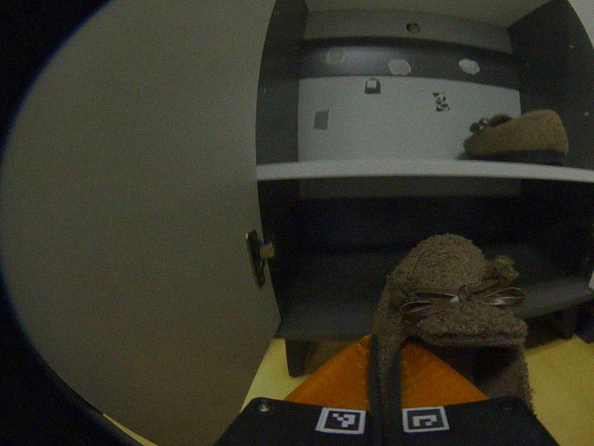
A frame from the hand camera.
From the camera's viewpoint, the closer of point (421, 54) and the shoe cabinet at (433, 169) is the shoe cabinet at (433, 169).
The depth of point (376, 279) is 0.370 metres.
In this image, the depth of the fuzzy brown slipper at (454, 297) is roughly 0.117 metres.
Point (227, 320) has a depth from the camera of 0.185 metres.
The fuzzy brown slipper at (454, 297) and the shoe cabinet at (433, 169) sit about 0.154 metres from each other.
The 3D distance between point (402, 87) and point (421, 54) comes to 0.099 metres.
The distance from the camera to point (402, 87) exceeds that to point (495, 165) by 0.223 metres.
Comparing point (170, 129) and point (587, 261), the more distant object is point (587, 261).
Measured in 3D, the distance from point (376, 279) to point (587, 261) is 0.339 metres.
